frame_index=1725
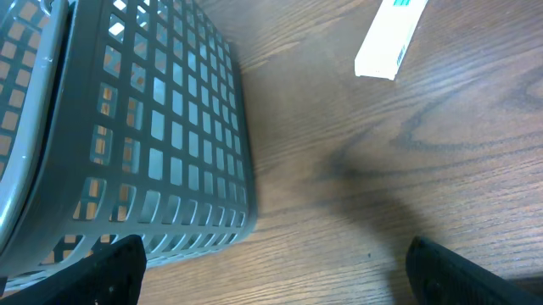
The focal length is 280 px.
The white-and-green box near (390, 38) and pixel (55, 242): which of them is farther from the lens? The white-and-green box near (390, 38).
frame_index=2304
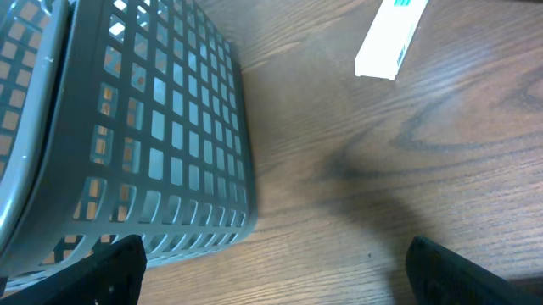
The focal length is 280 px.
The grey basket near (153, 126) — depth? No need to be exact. 22 centimeters.
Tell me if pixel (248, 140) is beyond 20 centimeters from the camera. Yes.
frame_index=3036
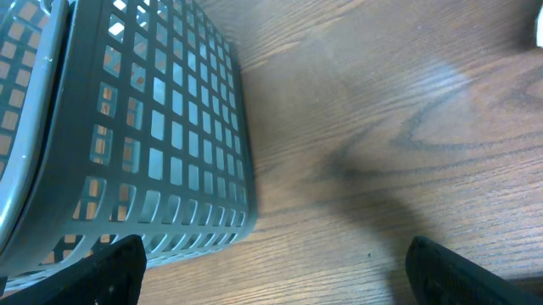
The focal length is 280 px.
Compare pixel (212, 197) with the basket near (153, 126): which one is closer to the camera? The basket near (153, 126).
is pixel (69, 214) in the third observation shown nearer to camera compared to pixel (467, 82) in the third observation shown Yes.
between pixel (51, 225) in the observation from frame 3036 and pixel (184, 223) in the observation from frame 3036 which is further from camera Pixel (184, 223) in the observation from frame 3036.
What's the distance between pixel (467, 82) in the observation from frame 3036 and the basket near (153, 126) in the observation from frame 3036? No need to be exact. 33 centimeters.
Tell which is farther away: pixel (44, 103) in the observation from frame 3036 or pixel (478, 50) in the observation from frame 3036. Pixel (478, 50) in the observation from frame 3036.
